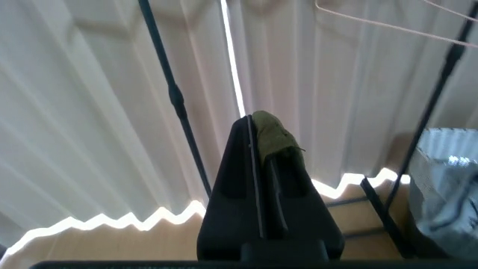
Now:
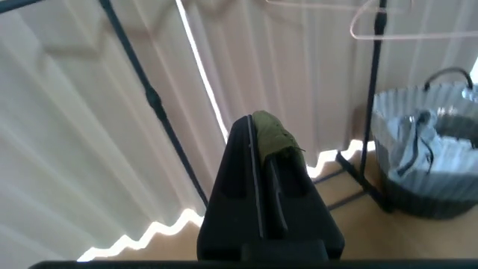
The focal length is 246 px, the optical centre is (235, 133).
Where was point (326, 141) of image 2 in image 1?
[355, 165]
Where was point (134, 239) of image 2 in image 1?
[139, 219]
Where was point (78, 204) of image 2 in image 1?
[92, 175]
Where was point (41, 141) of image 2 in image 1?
[64, 112]
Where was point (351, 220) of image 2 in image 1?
[362, 256]
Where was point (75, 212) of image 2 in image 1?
[87, 182]
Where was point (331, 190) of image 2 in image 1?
[347, 216]
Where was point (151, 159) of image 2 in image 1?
[167, 148]
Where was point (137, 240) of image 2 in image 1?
[142, 221]
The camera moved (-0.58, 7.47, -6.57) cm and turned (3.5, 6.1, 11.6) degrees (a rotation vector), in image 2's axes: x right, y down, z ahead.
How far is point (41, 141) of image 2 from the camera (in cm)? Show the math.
Match in image 1: (64, 112)
Lens distortion: small
Corrected for the turn = (64, 112) rotated by (-3.5, -6.1, -11.6) degrees = (23, 166)
Shift in y = 166 - 141 = 25 px
Pixels from centre = 166 - 133 = 33 px
Depth = (focal length · move down - pixels from centre · move ahead) / shift = (246 · 7.47 - 33 · (-6.57)) / 25 = (1837.62 - (-216.81)) / 25 = 2054.43 / 25 = 82.2 cm
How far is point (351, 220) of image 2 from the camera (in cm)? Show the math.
Match in image 1: (362, 256)
Lens distortion: small
Corrected for the turn = (362, 256) rotated by (-3.5, -6.1, -11.6) degrees = (356, 243)
Shift in y = 243 - 220 = 23 px
Pixels from centre = 243 - 133 = 110 px
Depth = (focal length · move down - pixels from centre · move ahead) / shift = (246 · 7.47 - 110 · (-6.57)) / 23 = (1837.62 - (-722.7)) / 23 = 2560.32 / 23 = 111.3 cm
